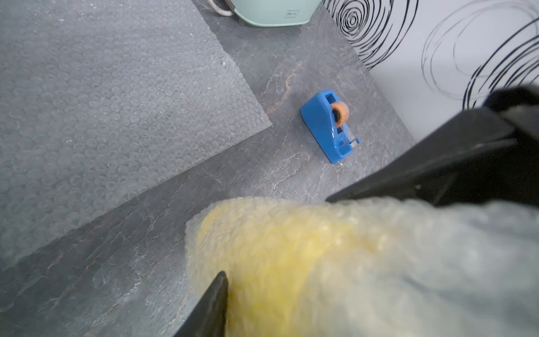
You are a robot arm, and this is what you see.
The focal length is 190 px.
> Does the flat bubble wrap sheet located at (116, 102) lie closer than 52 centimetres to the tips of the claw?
Yep
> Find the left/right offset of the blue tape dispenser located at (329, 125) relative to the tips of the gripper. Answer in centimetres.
10.7 centimetres right
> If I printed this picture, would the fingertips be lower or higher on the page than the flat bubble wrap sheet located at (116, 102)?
Lower
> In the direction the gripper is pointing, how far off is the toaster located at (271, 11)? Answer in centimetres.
36.0 centimetres
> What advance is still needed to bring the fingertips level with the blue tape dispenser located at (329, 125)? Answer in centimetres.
25.7 centimetres
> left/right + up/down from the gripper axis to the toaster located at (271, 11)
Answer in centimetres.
0.7 centimetres right; 17.3 centimetres up
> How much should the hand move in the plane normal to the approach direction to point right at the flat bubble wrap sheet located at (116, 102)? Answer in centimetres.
16.9 centimetres left; 5.6 centimetres up
